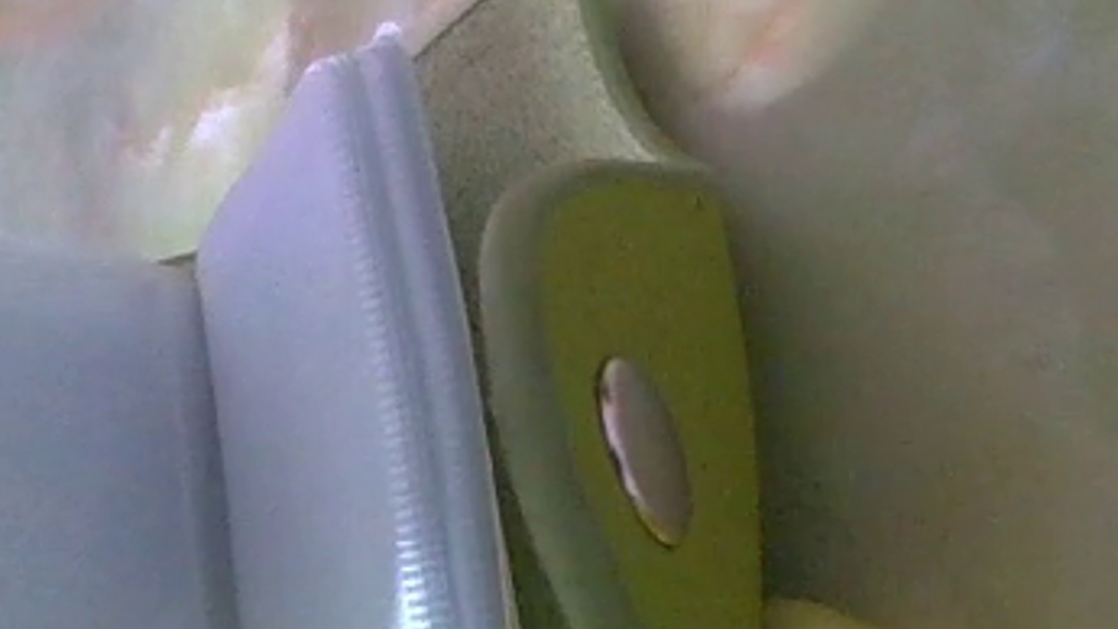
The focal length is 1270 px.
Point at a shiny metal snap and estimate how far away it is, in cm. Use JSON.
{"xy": [646, 445], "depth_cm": 7.2}
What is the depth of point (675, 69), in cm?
11.2
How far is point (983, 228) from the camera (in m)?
0.088
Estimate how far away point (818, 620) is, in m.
0.087
